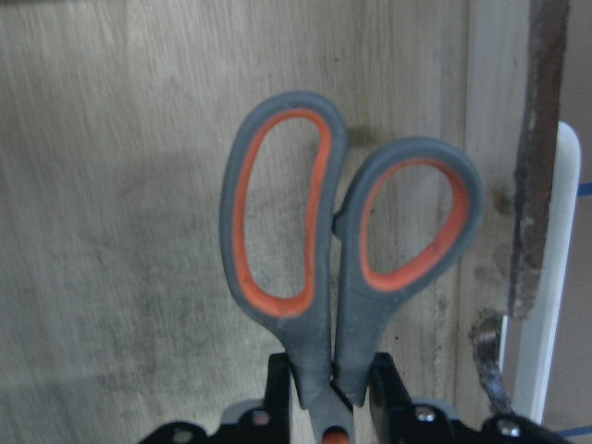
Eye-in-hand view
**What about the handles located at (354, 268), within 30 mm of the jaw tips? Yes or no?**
No

